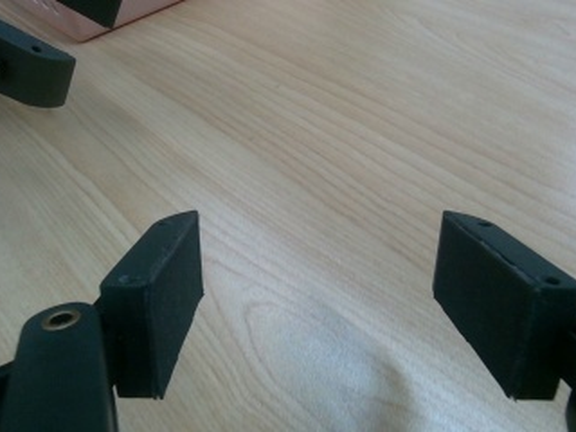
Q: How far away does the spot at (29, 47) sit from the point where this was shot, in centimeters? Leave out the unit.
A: 12.8
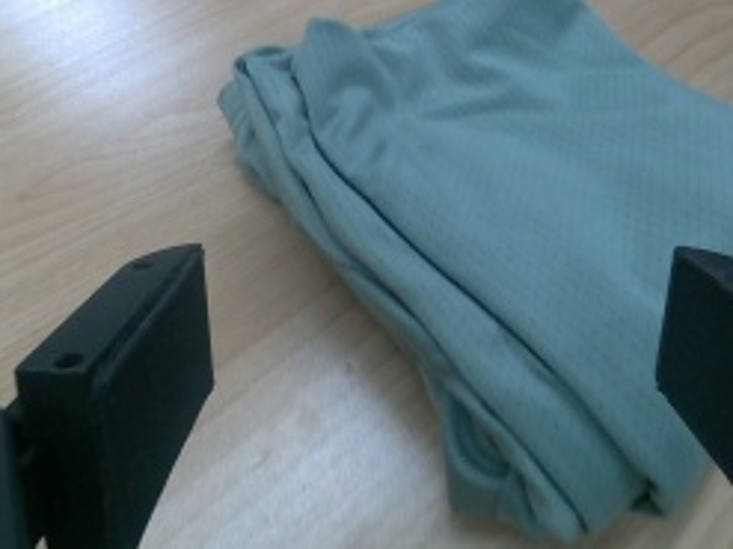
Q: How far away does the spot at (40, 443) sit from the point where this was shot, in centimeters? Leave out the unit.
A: 6.8
